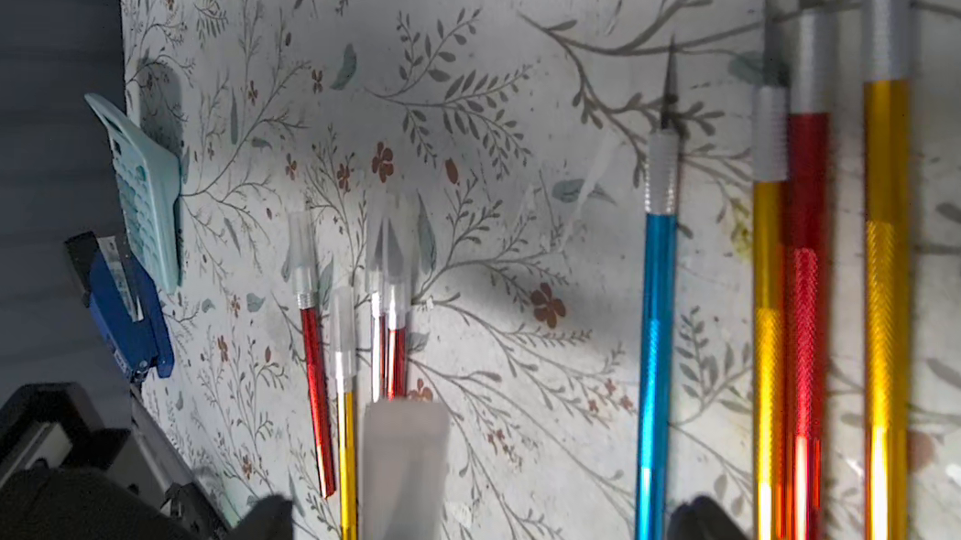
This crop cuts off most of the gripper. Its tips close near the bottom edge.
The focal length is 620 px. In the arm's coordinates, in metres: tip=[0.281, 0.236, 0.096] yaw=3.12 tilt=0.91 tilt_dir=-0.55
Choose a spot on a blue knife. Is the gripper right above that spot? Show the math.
Blue knife: pixel (658, 366)
Spot straight below the gripper: (752, 388)
Offset right in the picture ≈ -0.023 m
Offset up in the picture ≈ 0.001 m
Picture right, in the arm's axes = (cos(yaw), sin(yaw)) = (cos(3.12), sin(3.12)) = (-1.000, 0.022)
Picture up, in the arm's axes = (-sin(yaw), cos(yaw)) = (-0.022, -1.000)
Move = offset right · picture right + offset up · picture up = -0.023 · (-1.000, 0.022) + 0.001 · (-0.022, -1.000) = (0.023, -0.002) m
Target = tip + move = (0.281, 0.236) + (0.023, -0.002) = (0.304, 0.234) m
Distance to move = √(0.023² + (-0.002)²) = 0.023 m
Lined up (within 0.02 m)? 0.023 ≥ 0.02, so no
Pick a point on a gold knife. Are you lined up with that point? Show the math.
Gold knife: pixel (766, 347)
Spot straight below the gripper: (752, 388)
Offset right in the picture ≈ 0.007 m
Offset up in the picture ≈ 0.012 m
Picture right, in the arm's axes = (cos(yaw), sin(yaw)) = (cos(3.12), sin(3.12)) = (-1.000, 0.022)
Picture up, in the arm's axes = (-sin(yaw), cos(yaw)) = (-0.022, -1.000)
Move = offset right · picture right + offset up · picture up = 0.007 · (-1.000, 0.022) + 0.012 · (-0.022, -1.000) = (-0.007, -0.012) m
Target = tip + move = (0.281, 0.236) + (-0.007, -0.012) = (0.274, 0.224) m
Distance to move = √((-0.007)² + (-0.012)²) = 0.014 m
Lined up (within 0.02 m)? 0.014 < 0.02, so yes
